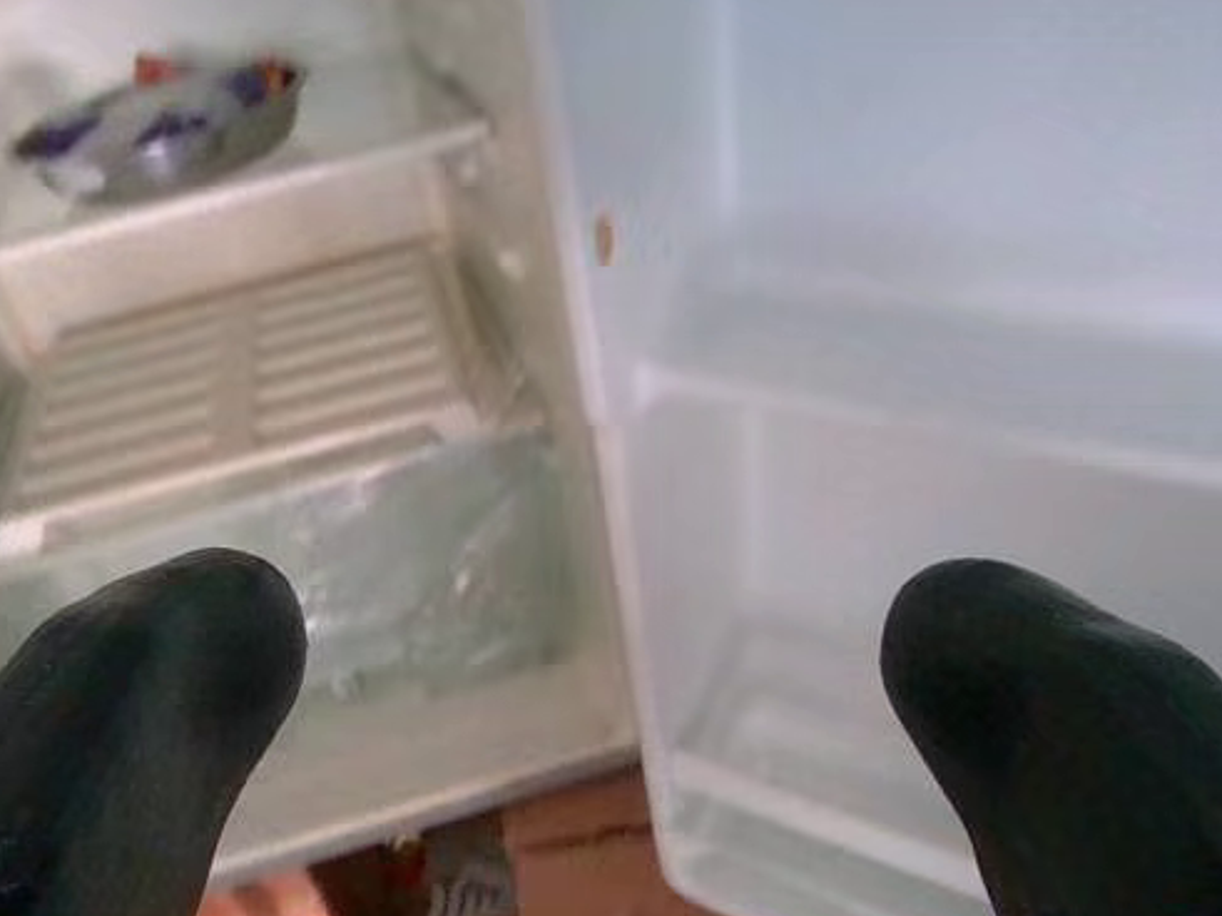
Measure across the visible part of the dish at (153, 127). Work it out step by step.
Physical size ~ 14.4 cm
Edge pixels: (34, 167), (308, 76)
Size in pixels = sqrt((308 - 34)**2 + (167 - 76)**2) = 289 px
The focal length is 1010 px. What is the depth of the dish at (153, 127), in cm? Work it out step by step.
Distance = focal length * physical size / size in pixels = 1010 * 14.4 / 289 = 50.3 cm
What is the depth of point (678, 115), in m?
0.338
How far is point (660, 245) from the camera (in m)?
0.353
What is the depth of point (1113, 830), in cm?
6.9
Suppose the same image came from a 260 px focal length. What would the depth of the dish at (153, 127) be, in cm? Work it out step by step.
Distance = focal length * physical size / size in pixels = 260 * 14.4 / 289 = 13.0 cm
